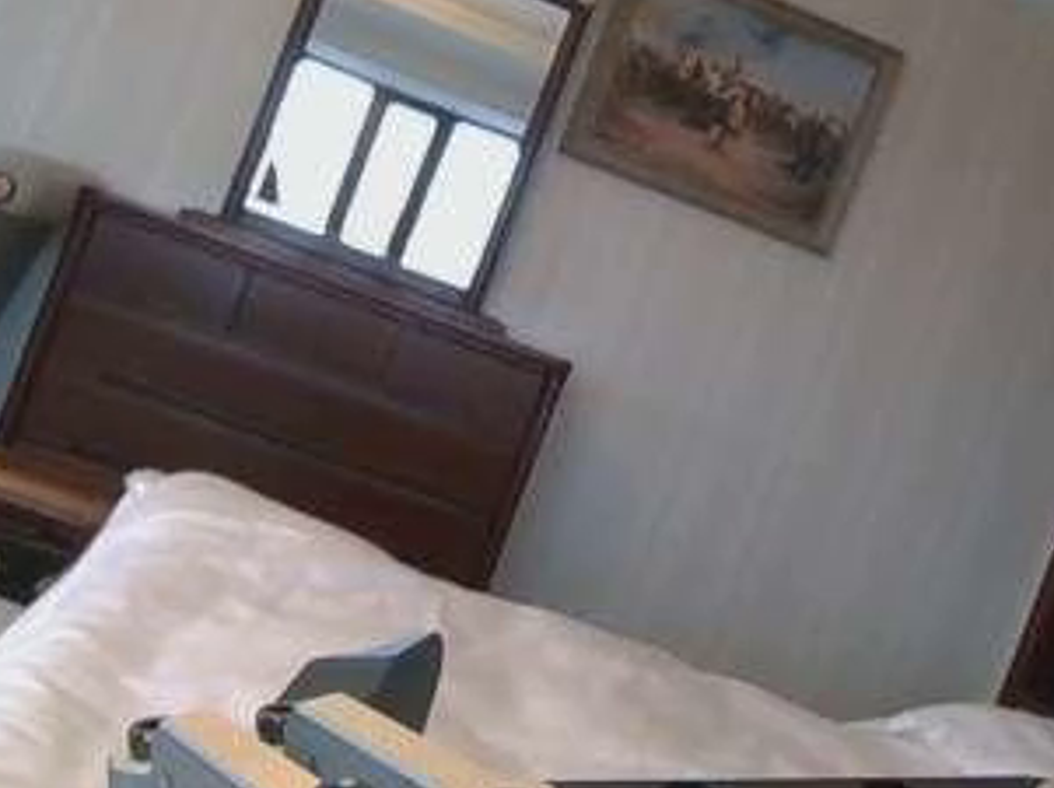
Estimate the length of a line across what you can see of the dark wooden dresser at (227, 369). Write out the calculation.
Real size ≈ 113.1 cm
Edge pixels: (44, 313), (530, 462)
Apparent size = √((530 - 44)² + (462 - 313)²) = 508 px
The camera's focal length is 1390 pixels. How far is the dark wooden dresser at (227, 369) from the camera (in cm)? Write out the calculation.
Distance from the camera = focal length · real size / apparent size = 1390 · 113.1 / 508 = 309.5 cm
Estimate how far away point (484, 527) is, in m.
3.260
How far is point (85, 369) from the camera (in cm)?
307.3
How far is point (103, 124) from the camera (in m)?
3.487
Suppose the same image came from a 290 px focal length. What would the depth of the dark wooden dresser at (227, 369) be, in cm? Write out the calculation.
Distance from the camera = focal length · real size / apparent size = 290 · 113.1 / 508 = 64.6 cm
